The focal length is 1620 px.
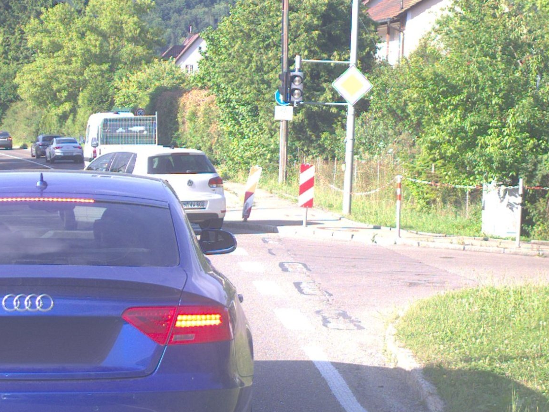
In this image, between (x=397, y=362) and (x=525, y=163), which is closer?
(x=397, y=362)

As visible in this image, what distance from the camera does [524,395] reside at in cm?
988

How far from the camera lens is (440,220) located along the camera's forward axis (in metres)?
31.8

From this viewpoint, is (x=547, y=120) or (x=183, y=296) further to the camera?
(x=547, y=120)

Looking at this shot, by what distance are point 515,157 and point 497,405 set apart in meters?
19.6

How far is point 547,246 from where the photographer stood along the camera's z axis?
27412 mm

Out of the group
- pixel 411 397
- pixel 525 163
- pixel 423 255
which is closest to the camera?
pixel 411 397

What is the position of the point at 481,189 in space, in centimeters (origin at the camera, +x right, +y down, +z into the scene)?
(396, -32, 3125)

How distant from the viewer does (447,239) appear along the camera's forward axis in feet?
89.3

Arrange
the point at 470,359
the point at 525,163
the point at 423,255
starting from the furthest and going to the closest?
the point at 525,163, the point at 423,255, the point at 470,359

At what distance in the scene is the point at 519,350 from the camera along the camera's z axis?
455 inches

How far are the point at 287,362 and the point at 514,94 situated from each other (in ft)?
60.3

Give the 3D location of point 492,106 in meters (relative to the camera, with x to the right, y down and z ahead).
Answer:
(4.04, -1.84, 30.22)

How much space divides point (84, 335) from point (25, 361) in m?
0.24

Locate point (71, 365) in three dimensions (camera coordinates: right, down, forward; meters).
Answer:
(-0.77, 0.60, 6.14)

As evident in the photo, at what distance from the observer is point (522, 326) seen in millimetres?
13159

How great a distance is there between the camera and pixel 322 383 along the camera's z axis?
1064 cm

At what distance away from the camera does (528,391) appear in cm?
991

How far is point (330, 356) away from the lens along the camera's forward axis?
1182 centimetres

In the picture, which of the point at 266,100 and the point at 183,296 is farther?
the point at 266,100

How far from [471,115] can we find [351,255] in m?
7.17

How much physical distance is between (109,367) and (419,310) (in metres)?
8.76

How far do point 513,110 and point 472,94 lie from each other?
0.87 meters
